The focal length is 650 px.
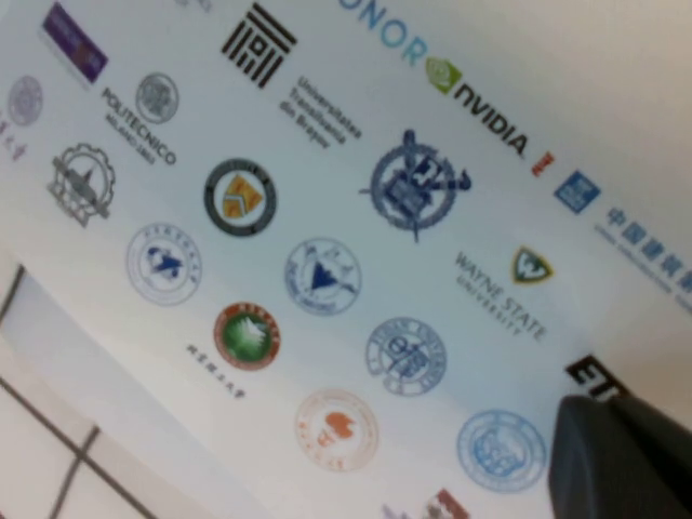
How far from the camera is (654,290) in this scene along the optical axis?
11.4cm

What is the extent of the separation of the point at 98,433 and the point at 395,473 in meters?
0.084

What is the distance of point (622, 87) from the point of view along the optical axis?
11.2 centimetres

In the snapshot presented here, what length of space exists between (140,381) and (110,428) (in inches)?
0.75

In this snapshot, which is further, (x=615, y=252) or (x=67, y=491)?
(x=67, y=491)

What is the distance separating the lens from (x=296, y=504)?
146 millimetres

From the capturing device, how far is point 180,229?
146 mm

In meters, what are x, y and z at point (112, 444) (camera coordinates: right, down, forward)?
(-0.060, 0.044, 0.172)

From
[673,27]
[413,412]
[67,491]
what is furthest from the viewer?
[67,491]

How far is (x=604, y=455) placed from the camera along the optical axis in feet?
0.309

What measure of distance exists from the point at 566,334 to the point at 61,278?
11.6 cm

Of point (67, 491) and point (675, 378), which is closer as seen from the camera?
point (675, 378)

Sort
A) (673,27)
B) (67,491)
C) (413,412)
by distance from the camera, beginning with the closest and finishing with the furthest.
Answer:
(673,27)
(413,412)
(67,491)

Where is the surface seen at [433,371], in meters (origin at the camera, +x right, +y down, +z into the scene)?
(0.018, 0.019, 0.130)

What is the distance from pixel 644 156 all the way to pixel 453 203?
0.109 feet

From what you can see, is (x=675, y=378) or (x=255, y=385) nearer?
(x=675, y=378)

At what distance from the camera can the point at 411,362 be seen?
0.430 ft

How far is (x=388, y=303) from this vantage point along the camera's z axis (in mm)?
131

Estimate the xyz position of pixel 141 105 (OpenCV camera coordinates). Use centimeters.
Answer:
(-4.5, -3.7, 14.6)

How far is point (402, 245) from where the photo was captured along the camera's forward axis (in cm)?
12.9

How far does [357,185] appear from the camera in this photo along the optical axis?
0.131 metres

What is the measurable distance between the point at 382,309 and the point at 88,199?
75mm

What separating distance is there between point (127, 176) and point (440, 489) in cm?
9.6
